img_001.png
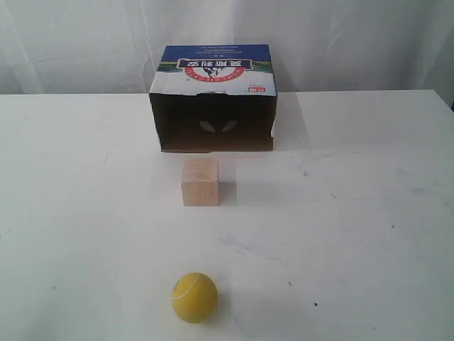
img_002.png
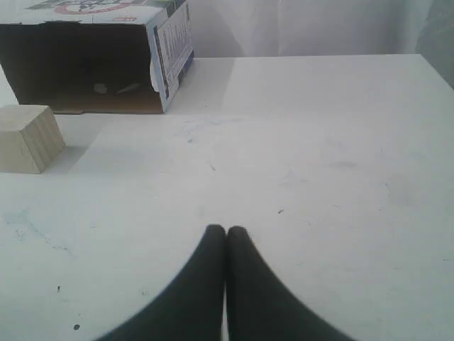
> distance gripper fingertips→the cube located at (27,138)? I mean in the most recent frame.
The gap is 14.4 inches.
